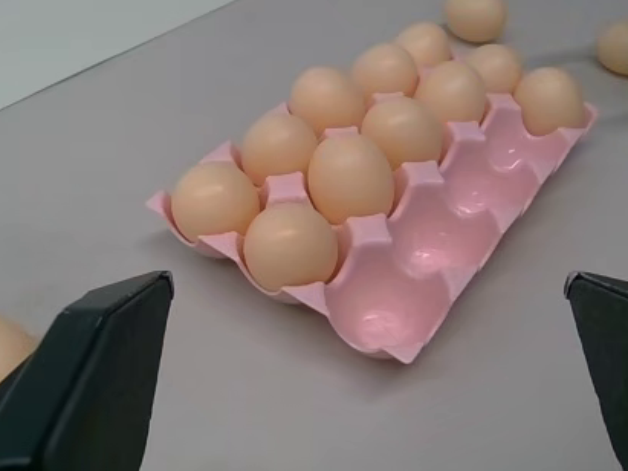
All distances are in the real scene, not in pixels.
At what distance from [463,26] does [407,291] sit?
0.28m

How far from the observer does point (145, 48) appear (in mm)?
417

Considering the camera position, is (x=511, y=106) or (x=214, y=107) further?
(x=214, y=107)

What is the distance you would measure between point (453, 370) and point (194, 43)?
30.0cm

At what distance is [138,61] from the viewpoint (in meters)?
0.40

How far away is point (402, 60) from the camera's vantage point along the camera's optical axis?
1.096 ft

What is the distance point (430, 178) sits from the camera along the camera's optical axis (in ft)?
0.87

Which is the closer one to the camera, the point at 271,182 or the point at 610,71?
the point at 271,182

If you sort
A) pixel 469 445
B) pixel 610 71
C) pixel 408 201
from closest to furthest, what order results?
pixel 469 445
pixel 408 201
pixel 610 71

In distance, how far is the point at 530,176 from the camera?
277 mm

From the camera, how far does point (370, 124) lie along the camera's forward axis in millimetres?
289

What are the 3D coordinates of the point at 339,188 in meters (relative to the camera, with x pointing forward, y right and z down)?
(0.256, 0.011, -0.020)

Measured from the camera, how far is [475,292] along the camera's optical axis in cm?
26.6

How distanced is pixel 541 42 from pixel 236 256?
0.34 m

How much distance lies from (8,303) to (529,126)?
27.2cm

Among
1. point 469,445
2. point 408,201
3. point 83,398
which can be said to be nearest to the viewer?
point 83,398

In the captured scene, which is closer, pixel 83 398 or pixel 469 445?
pixel 83 398

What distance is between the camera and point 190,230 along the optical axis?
0.814 ft

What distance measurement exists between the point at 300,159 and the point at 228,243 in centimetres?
5.4

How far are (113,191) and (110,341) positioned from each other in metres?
0.25

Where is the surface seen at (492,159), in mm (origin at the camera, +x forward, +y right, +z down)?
(298, 88, -37)

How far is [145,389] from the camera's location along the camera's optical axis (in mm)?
89

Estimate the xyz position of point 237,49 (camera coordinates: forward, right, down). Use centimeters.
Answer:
(42.1, -5.3, -12.9)
